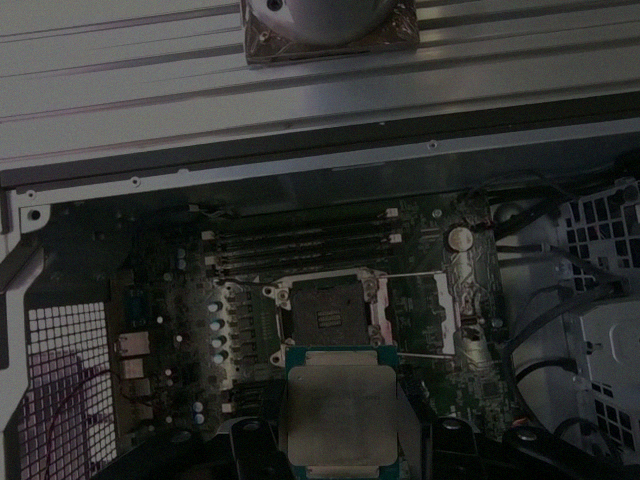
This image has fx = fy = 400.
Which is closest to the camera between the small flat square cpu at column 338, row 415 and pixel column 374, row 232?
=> the small flat square cpu at column 338, row 415
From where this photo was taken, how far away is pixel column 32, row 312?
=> approximately 8.7in
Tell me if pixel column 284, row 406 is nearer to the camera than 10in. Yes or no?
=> yes
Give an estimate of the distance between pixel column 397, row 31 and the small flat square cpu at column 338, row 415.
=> approximately 13.0in
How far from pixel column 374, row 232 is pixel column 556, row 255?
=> approximately 6.2in
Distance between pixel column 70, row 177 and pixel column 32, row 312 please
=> approximately 3.6in
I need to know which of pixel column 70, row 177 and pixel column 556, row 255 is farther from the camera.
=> pixel column 556, row 255
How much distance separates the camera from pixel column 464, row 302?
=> approximately 12.7in
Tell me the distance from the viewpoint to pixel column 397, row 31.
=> approximately 13.8in
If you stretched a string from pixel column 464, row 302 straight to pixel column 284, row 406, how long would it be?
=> approximately 8.7in
